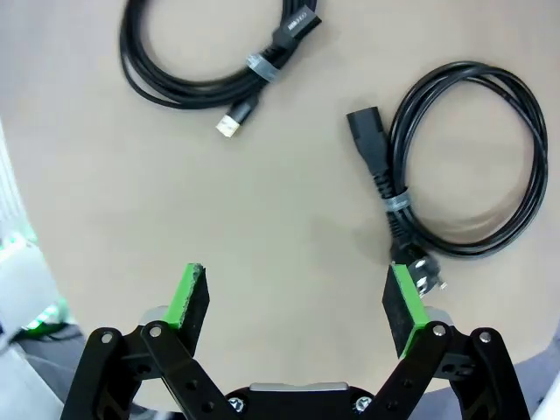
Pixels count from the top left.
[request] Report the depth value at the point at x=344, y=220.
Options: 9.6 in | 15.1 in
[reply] 9.6 in
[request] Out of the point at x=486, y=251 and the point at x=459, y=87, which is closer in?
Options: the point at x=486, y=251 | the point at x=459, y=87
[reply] the point at x=459, y=87
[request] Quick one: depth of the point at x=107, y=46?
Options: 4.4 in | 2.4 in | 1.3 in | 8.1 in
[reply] 8.1 in
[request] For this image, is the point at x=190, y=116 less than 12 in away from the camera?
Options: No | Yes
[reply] Yes
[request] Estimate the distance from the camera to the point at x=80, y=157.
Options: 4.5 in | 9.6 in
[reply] 9.6 in
